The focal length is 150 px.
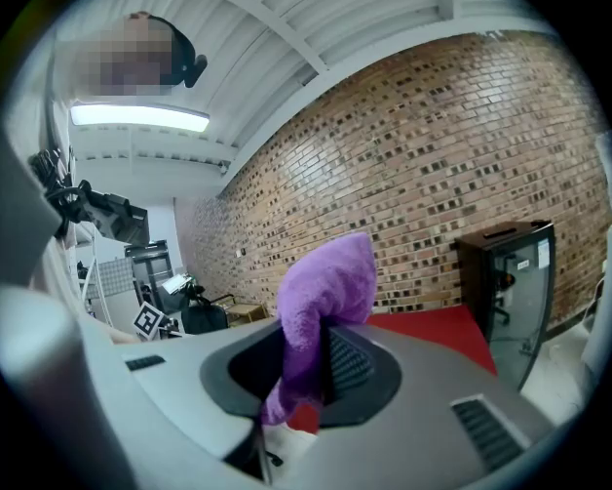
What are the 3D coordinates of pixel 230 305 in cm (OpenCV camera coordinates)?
(-122.5, 98.5, 213.7)

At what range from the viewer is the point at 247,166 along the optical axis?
163.7cm

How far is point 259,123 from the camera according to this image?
153.3cm

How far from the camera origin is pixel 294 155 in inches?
47.59

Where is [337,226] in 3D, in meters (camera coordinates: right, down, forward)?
(0.241, -0.137, 1.093)

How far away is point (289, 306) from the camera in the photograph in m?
0.095

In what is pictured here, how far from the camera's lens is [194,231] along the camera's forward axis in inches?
134.01

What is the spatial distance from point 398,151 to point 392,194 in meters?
0.288

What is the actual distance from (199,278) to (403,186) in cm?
502.9

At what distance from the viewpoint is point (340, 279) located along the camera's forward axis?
0.335ft

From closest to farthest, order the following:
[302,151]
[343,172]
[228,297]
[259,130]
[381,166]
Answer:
1. [381,166]
2. [343,172]
3. [302,151]
4. [259,130]
5. [228,297]

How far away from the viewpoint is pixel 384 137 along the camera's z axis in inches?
30.56

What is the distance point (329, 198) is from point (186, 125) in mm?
1396

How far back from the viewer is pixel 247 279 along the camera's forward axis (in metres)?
1.983

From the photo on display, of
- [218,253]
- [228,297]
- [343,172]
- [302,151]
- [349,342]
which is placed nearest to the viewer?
[349,342]

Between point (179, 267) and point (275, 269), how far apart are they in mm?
5535

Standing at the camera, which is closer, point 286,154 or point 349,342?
point 349,342

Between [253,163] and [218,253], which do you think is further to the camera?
[218,253]

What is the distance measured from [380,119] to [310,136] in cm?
58.6

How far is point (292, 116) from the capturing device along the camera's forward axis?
1145 millimetres

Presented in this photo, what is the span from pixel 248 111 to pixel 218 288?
10.344 feet

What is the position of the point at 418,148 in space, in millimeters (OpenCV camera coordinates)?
(702, -589, 676)

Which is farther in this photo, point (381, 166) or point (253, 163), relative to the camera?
point (253, 163)
